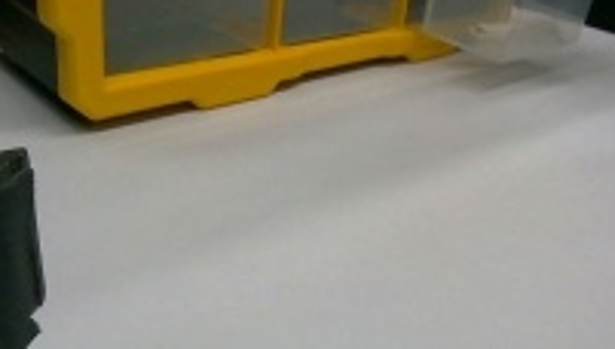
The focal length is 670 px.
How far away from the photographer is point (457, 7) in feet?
1.491

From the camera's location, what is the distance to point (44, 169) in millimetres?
304

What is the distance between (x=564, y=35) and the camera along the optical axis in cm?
49.7

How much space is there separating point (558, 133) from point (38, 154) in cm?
29.8

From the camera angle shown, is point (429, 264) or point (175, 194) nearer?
point (429, 264)

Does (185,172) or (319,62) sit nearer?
(185,172)

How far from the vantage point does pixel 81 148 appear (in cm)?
32.6

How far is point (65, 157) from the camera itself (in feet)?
1.035

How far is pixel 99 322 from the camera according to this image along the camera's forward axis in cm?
22.0

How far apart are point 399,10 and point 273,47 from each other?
119mm

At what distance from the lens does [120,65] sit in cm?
35.1

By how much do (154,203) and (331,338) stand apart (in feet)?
0.348

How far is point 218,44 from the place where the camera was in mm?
388

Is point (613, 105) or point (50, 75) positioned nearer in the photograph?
point (50, 75)

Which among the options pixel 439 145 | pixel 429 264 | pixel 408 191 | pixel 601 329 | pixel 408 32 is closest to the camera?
pixel 601 329

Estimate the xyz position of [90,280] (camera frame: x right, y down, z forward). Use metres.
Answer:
(-0.078, 0.038, 0.238)

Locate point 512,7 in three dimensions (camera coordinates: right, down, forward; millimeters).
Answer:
(134, -109, 431)

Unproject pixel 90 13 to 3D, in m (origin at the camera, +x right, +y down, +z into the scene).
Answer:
(-0.103, -0.076, 0.311)

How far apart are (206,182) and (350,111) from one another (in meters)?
0.126

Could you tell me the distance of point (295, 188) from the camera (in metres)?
0.314

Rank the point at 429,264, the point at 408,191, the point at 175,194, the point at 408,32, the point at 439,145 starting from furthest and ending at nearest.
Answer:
the point at 408,32
the point at 439,145
the point at 408,191
the point at 175,194
the point at 429,264

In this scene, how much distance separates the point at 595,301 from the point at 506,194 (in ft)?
0.269

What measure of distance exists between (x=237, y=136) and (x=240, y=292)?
5.19 inches
